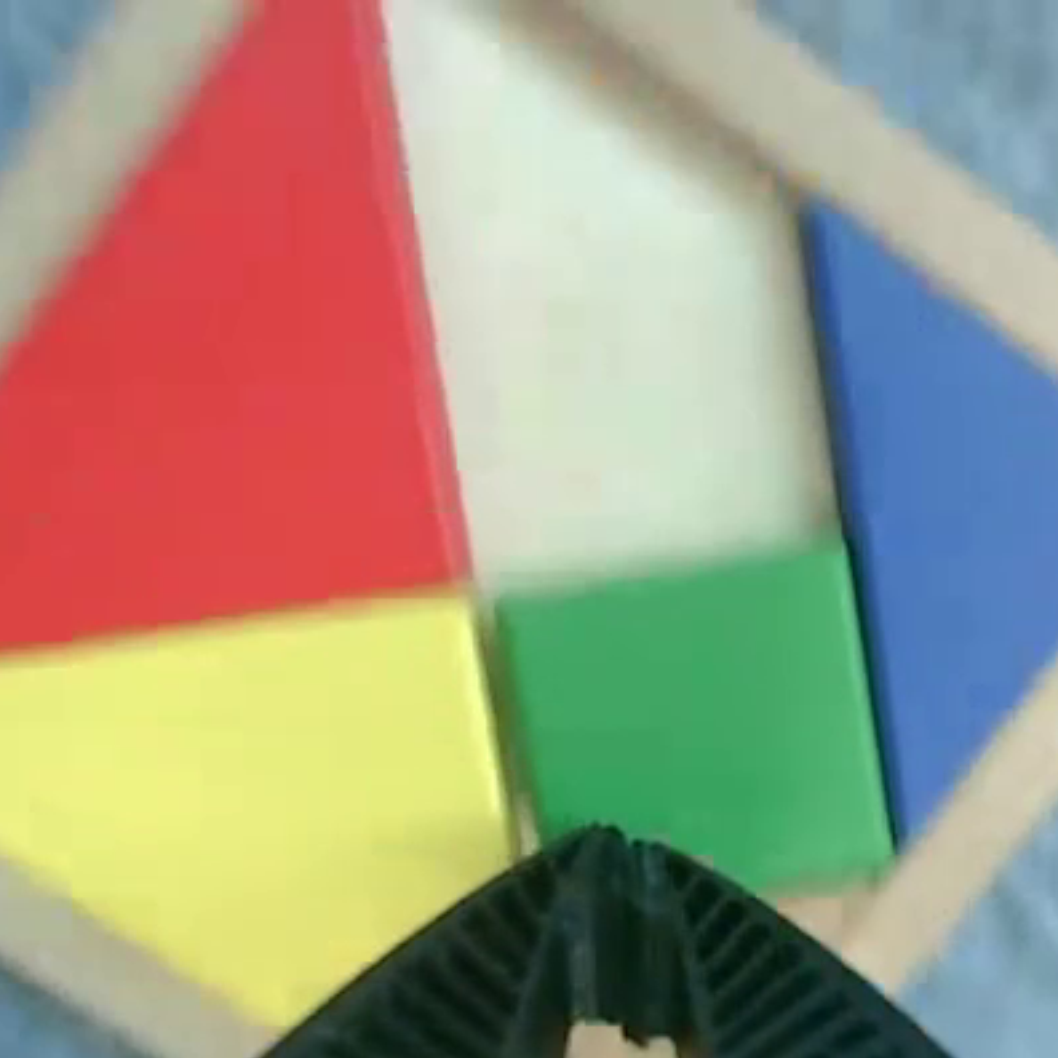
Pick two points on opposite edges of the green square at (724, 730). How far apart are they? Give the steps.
Actual span ≈ 3.4 cm
Endpoints: (522, 763), (870, 707)
Span in the image = sqrt((870 - 522)^2 + (763 - 707)^2) = 352 px
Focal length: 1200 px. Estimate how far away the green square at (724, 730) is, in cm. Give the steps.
Depth = focal length * actual span / span in the image = 1200 * 3.4 / 352 = 11.6 cm
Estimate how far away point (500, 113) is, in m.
0.114
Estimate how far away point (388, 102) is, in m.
0.111
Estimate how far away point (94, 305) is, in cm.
10.7
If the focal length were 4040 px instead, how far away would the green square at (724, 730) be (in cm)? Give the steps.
Depth = focal length * actual span / span in the image = 4040 * 3.4 / 352 = 39.0 cm
